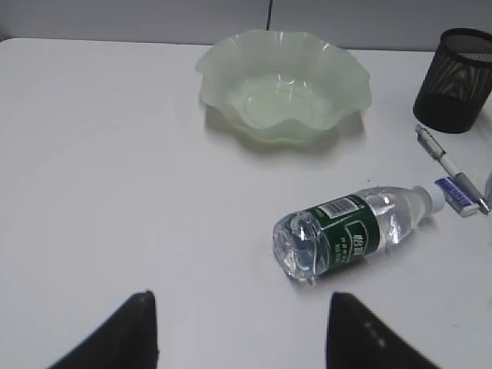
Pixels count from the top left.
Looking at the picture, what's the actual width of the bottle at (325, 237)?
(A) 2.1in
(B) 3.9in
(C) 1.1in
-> (A)
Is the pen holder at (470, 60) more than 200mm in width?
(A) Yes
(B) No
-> (B)
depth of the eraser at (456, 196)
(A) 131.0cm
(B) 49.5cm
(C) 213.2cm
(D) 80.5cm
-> (B)
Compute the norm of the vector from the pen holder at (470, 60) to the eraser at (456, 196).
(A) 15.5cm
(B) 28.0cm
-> (A)
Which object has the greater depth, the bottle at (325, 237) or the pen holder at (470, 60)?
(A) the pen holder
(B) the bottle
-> (A)
